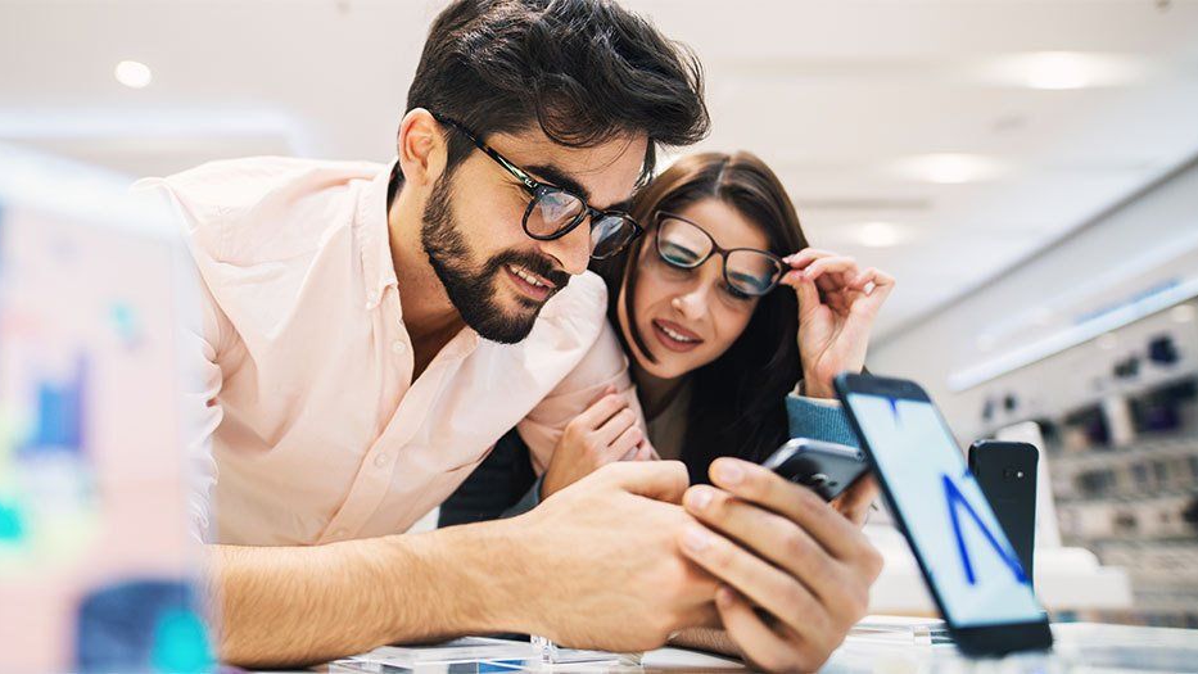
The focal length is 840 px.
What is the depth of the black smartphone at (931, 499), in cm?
65.0
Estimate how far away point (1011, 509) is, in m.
0.946
